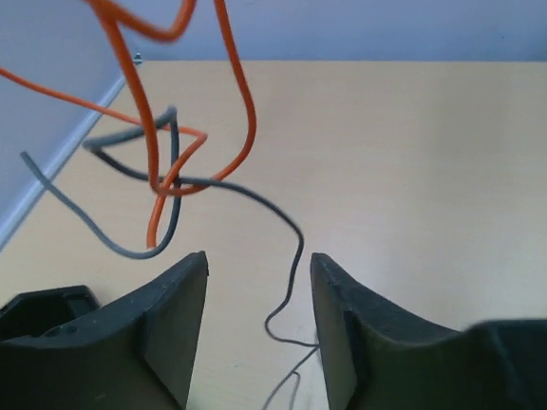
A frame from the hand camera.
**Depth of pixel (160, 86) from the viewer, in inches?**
approximately 24.8 in

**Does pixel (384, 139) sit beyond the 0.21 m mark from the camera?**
yes

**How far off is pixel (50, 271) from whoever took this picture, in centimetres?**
approximately 44.4 cm

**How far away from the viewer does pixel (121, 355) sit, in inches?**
approximately 2.6 in

